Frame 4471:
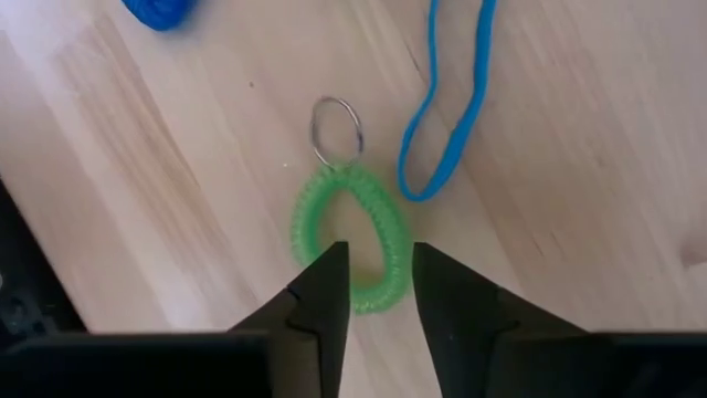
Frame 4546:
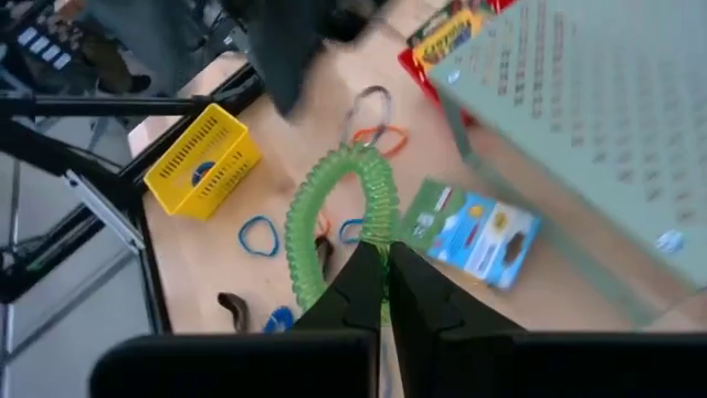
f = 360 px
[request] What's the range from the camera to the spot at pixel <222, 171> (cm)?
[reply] around 48.0 cm
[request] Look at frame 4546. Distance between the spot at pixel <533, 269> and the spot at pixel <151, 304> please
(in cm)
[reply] around 46.3 cm
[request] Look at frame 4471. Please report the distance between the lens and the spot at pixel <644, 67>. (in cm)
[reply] around 10.4 cm
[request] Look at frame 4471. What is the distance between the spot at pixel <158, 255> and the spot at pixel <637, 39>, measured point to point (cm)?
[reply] around 18.7 cm
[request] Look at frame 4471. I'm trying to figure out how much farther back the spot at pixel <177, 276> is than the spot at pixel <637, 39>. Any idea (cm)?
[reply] around 4.9 cm
